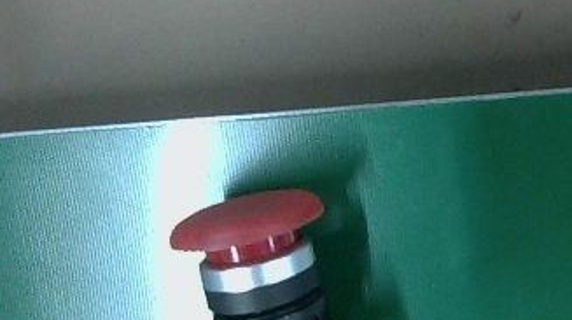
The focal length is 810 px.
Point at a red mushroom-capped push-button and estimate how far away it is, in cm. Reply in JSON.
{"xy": [252, 228], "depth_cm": 20.3}
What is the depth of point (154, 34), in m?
0.30
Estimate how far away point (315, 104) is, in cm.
29.3
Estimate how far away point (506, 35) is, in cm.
28.3
